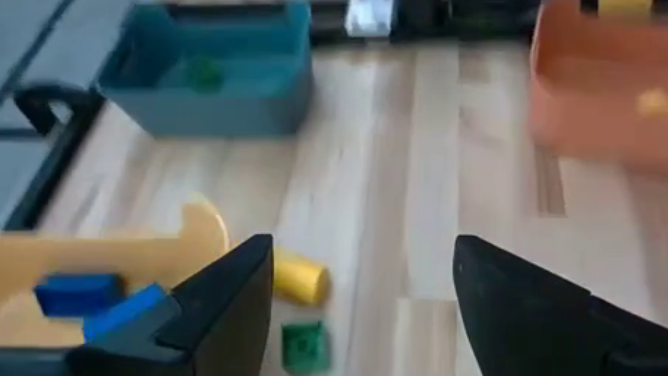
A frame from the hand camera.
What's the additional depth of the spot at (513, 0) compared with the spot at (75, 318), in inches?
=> 5.1 in
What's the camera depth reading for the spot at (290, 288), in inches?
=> 14.7 in
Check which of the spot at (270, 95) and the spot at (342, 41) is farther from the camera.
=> the spot at (342, 41)
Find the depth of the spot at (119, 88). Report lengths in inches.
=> 18.8 in
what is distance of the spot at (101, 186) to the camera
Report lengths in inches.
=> 19.0 in
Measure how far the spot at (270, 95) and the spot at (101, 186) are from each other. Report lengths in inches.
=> 8.2 in
